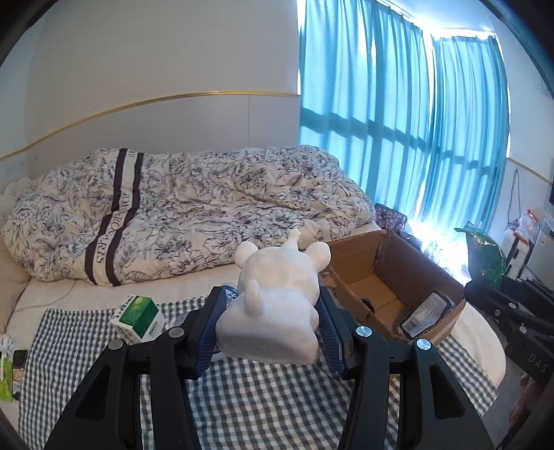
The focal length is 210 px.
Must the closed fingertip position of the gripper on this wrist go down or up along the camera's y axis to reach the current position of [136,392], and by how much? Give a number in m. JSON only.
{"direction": "down", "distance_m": 0.021}

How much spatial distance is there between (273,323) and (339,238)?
0.61 metres

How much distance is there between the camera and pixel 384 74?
3.868 ft

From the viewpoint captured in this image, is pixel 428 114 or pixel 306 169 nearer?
pixel 306 169

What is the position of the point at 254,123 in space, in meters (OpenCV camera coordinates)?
(-0.083, -0.678, 1.139)

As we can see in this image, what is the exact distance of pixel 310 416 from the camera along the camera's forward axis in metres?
0.25

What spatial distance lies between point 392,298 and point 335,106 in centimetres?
137.0

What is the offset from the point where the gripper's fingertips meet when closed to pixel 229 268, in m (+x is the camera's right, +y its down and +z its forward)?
(-0.110, 0.051, 0.458)

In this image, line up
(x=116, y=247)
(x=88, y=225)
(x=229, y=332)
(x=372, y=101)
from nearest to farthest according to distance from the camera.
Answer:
(x=229, y=332) < (x=116, y=247) < (x=88, y=225) < (x=372, y=101)

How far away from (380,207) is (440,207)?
0.74 metres

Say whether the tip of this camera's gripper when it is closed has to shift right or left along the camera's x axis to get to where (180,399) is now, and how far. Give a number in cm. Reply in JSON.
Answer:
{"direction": "left", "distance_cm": 2.4}

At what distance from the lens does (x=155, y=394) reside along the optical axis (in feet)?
0.14

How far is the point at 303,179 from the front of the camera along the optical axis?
2.601 feet

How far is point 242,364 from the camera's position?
0.34 m

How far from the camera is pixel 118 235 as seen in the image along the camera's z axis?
581mm

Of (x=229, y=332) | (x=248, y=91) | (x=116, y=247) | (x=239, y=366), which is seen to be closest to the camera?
(x=229, y=332)

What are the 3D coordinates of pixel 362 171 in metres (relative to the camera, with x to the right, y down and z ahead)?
(0.771, -0.546, 1.577)

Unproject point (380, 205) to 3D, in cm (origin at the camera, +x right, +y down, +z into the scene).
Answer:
(109.1, -31.2, 185.9)

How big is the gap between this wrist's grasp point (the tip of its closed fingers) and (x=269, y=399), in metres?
0.28

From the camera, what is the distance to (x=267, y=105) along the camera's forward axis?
110.3 cm

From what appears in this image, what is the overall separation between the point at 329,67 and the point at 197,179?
1223mm

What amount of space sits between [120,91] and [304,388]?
151.8cm

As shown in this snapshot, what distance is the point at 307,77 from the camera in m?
1.11

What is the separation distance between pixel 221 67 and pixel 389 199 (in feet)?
6.20

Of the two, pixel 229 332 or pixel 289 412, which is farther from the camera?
pixel 289 412

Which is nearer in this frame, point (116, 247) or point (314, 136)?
point (116, 247)

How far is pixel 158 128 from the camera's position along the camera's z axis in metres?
0.98
